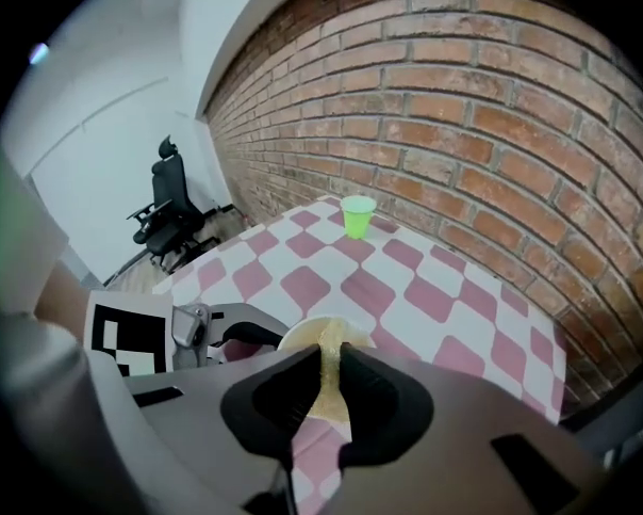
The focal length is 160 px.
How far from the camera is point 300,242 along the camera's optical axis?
37.7 centimetres

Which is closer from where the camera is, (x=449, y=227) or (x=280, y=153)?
(x=449, y=227)

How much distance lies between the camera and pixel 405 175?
1.079 feet

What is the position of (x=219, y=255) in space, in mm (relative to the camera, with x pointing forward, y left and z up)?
(376, 258, 7)

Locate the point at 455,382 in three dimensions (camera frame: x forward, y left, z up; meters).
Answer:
(0.041, -0.052, -0.049)

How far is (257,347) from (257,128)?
1.006 metres

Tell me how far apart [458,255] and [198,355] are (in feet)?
1.569

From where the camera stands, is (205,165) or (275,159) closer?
(275,159)

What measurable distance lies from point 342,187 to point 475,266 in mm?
436

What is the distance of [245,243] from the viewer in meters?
0.397

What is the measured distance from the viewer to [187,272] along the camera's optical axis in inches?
13.51

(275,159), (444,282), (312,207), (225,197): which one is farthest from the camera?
(225,197)

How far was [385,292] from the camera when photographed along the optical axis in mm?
261

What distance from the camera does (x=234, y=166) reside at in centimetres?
136.8

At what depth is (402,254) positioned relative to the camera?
1.055ft

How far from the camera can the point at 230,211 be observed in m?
2.318

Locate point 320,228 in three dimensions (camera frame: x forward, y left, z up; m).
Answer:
(0.408, 0.002, 0.073)

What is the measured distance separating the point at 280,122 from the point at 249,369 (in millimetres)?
807

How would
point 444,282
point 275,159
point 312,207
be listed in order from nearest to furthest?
1. point 444,282
2. point 312,207
3. point 275,159

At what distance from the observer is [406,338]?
20.2 centimetres

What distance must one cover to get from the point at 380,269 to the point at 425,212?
187 mm

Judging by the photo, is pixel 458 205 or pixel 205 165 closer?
pixel 458 205

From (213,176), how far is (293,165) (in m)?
2.160
